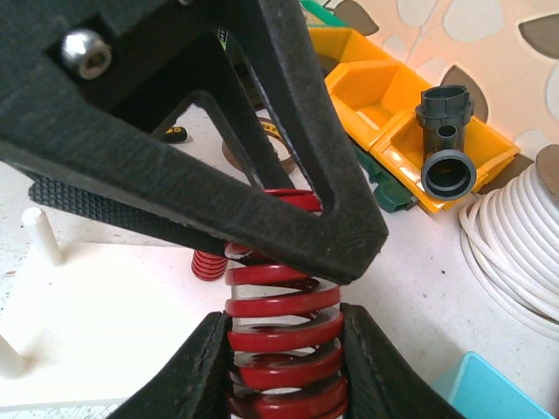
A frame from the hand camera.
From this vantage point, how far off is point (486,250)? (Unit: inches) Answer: approximately 14.8 inches
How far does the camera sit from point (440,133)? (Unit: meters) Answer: approximately 0.395 meters
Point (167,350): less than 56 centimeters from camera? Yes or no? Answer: yes
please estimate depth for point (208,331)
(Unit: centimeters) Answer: approximately 7.6 centimeters
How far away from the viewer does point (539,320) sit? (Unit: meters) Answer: approximately 0.358 meters
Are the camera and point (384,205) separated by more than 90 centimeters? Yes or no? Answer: no
